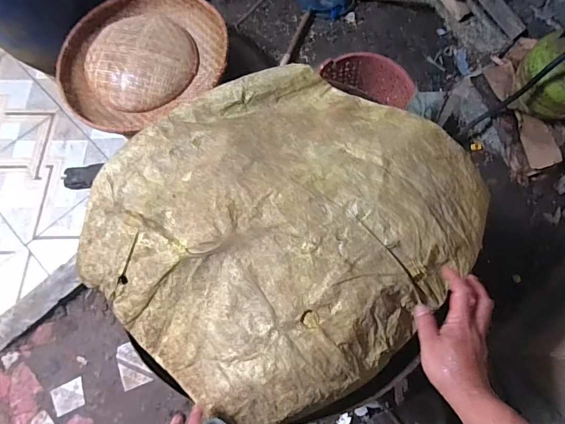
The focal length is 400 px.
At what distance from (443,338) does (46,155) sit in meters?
1.648

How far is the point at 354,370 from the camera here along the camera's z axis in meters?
0.547

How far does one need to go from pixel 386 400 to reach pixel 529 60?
3.636 ft

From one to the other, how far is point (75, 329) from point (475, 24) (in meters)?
1.740

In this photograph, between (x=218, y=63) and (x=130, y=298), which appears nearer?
(x=130, y=298)

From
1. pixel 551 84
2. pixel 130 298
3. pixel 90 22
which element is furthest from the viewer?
pixel 90 22

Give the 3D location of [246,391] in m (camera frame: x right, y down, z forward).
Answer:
(-0.044, 0.231, 0.527)

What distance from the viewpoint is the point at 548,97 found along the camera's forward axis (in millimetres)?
1127

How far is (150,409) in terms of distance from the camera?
1.216 m

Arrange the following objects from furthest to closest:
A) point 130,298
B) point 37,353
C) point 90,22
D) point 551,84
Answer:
1. point 90,22
2. point 37,353
3. point 551,84
4. point 130,298

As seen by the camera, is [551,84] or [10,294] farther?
[10,294]

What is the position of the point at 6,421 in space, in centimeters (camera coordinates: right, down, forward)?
(-78.0, 59.5, 123.6)

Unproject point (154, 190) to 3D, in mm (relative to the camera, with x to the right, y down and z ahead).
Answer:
(-201, -36, 662)

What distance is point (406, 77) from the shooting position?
1.157 meters

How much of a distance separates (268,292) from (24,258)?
130.9cm

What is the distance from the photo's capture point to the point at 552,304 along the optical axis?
1168mm

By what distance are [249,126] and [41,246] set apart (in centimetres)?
119.6

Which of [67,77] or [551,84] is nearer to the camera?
[551,84]

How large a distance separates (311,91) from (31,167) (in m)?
1.351

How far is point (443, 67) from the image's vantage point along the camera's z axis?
4.736 ft

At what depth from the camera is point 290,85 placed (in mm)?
726

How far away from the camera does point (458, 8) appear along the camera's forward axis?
4.736 ft

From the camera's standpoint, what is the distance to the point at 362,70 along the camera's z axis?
121.4 centimetres
